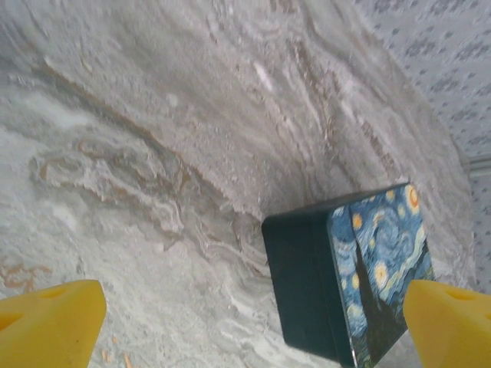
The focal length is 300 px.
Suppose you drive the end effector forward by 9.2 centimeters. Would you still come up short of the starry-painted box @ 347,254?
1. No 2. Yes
2

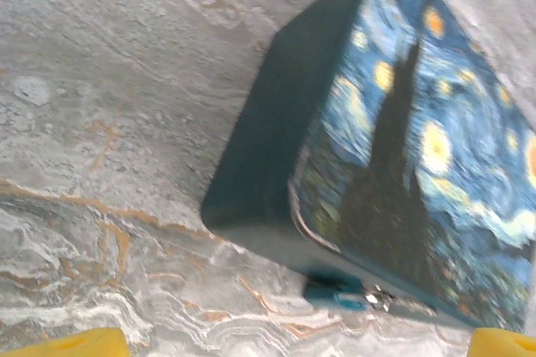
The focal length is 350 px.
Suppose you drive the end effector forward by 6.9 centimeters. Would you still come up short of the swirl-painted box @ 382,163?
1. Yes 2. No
2

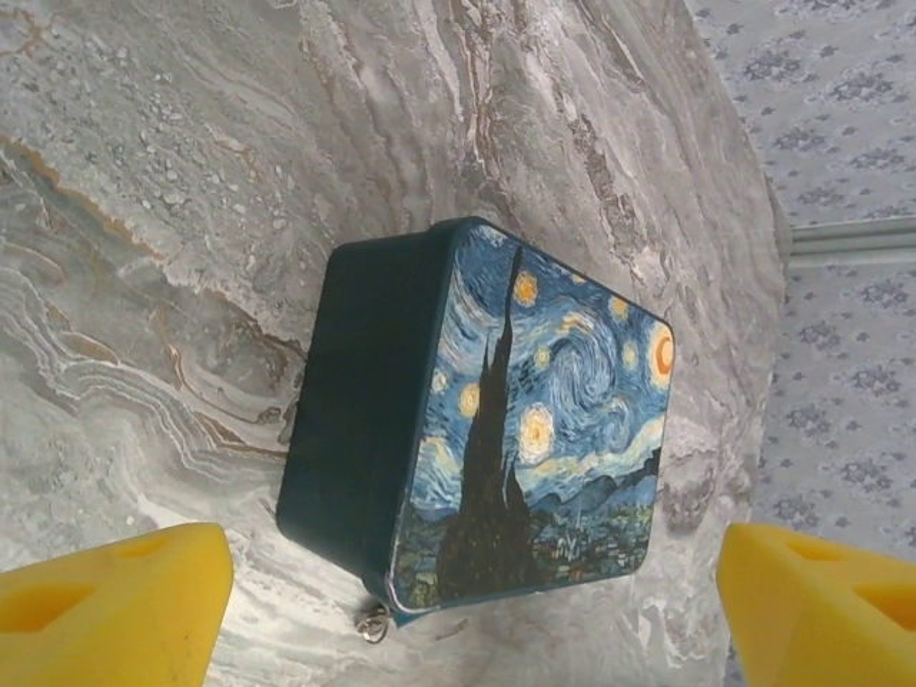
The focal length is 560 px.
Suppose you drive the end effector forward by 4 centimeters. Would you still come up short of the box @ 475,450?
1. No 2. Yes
2

